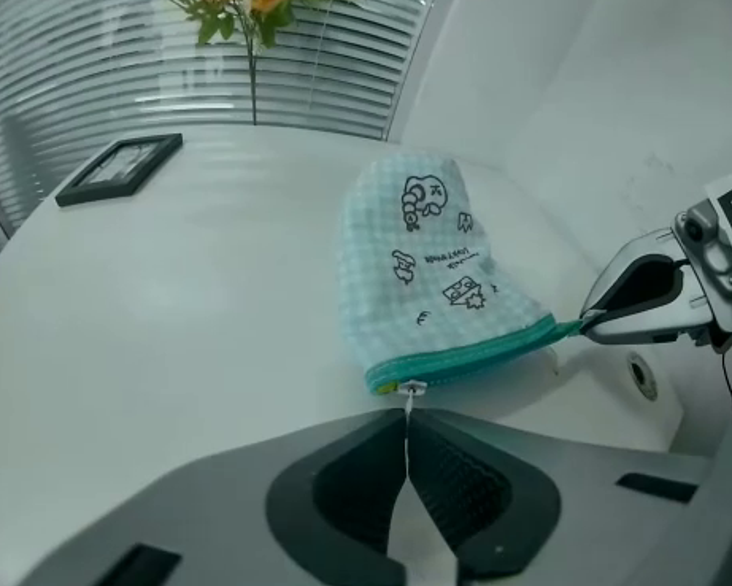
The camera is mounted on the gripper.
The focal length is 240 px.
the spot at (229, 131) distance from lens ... 40.6 cm
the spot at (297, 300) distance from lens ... 18.1 cm
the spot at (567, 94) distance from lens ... 31.6 cm
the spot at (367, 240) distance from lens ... 17.2 cm
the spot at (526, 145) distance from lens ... 45.9 cm
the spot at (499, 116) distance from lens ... 43.4 cm
